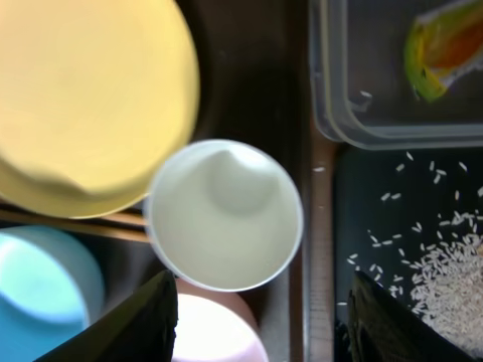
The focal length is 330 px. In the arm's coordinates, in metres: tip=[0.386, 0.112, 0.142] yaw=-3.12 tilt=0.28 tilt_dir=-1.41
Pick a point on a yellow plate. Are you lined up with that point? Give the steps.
Yellow plate: pixel (67, 107)
Where the gripper would land: (267, 201)
Gap right in the image ≈ -0.145 m
Gap up in the image ≈ 0.064 m
Image right, in the arm's axes = (cos(yaw), sin(yaw)) = (cos(-3.12), sin(-3.12)) = (-1.000, -0.022)
Image up, in the arm's axes = (-sin(yaw), cos(yaw)) = (0.022, -1.000)
Move = gap right × image right + gap up × image up = -0.145 × (-1.000, -0.022) + 0.064 × (0.022, -1.000) = (0.146, -0.061) m
Target = tip + move = (0.386, 0.112) + (0.146, -0.061) = (0.532, 0.051) m
Distance to move = √(0.146² + (-0.061)²) = 0.158 m
Lined up (within 0.02 m)? 0.158 ≥ 0.02, so no
